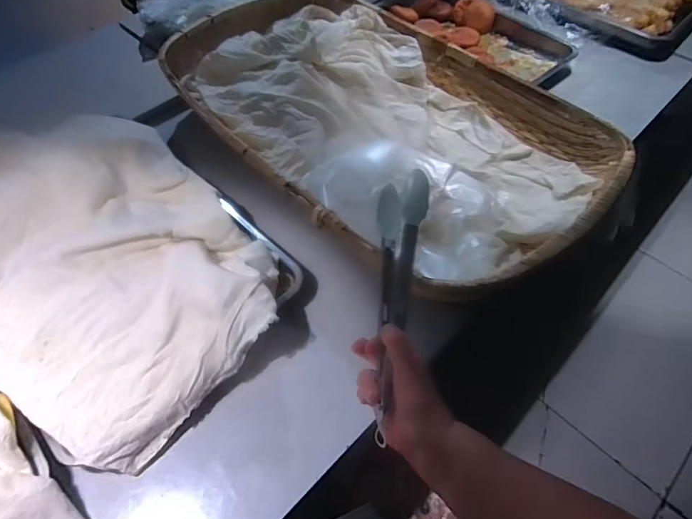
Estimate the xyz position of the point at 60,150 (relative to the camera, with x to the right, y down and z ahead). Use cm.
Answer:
(-49.2, -19.0, 75.7)

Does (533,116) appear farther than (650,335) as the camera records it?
No

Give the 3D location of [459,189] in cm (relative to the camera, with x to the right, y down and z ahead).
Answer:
(21.3, -13.2, 83.8)

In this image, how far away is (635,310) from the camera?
184.9cm

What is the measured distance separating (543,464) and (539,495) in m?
1.287

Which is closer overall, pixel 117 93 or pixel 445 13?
pixel 445 13

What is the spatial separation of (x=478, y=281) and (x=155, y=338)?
0.450m

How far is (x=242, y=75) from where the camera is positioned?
0.948 metres

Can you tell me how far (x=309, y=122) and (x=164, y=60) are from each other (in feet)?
1.140

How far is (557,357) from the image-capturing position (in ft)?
5.445

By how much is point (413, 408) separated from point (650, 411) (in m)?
1.680

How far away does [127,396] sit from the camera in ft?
1.949

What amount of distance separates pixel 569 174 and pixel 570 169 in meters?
0.013

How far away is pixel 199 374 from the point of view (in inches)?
23.91

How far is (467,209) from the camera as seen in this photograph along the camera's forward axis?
31.98 inches

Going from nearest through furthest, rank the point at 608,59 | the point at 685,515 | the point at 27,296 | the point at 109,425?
the point at 109,425
the point at 27,296
the point at 608,59
the point at 685,515

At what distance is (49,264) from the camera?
675 mm

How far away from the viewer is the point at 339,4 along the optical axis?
1.091 m

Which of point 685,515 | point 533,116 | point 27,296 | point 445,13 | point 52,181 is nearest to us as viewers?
point 27,296

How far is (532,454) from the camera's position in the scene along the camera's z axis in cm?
150.3

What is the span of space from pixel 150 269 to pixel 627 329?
6.135ft

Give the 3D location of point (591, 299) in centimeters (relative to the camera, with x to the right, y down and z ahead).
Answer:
(89.6, 14.4, 165.3)
